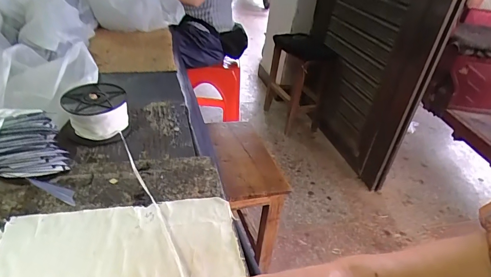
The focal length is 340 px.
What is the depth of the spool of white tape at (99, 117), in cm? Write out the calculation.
Endpoints: (60, 105), (127, 106)
Real span ≈ 10.6 cm
Span in the image = √((127 − 60)² + (106 − 105)²) = 67 px
Depth = focal length × real span ÷ span in the image = 340 × 10.6 ÷ 67 = 53.8 cm
